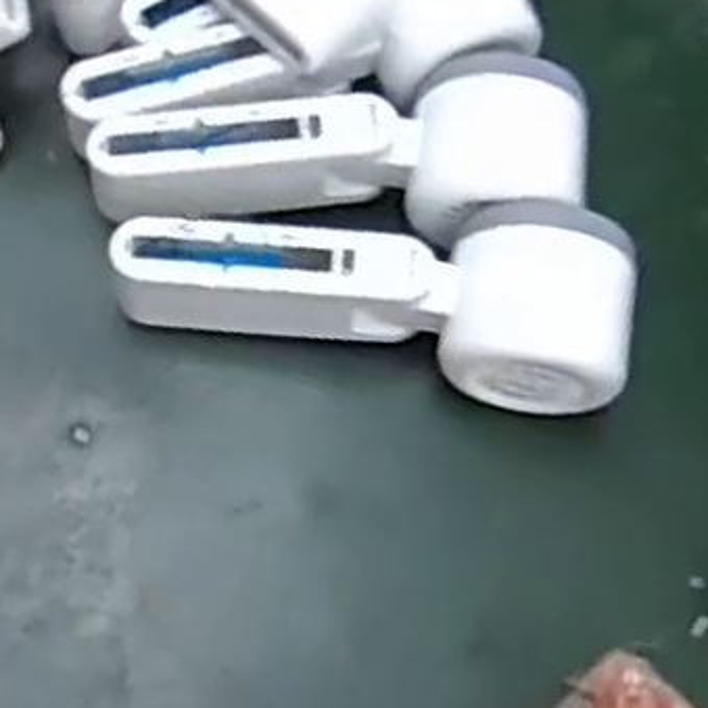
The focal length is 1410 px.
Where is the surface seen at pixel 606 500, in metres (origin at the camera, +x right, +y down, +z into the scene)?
(0.083, 0.047, 0.481)

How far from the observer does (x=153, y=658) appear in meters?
0.447

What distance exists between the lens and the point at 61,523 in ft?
1.519

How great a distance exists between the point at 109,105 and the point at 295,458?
0.442 feet

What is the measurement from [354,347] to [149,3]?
0.461ft

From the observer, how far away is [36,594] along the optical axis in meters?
0.452

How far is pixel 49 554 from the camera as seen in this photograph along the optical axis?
1.503 ft

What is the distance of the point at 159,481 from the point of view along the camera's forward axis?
46.9 cm

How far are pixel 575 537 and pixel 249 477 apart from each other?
10.8cm

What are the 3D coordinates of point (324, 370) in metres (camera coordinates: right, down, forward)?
(-0.010, 0.006, 0.483)

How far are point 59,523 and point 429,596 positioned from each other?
121 mm

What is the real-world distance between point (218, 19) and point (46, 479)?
16.8cm

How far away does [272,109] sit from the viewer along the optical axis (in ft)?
1.559

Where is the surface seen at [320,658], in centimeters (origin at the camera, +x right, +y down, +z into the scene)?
(-1.1, 9.4, 45.2)

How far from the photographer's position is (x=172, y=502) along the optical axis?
0.466 metres

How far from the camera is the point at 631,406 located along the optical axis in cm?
49.0

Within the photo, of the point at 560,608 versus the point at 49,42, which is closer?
the point at 560,608

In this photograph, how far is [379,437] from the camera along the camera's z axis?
47.6cm

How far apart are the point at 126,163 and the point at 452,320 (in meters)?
0.120
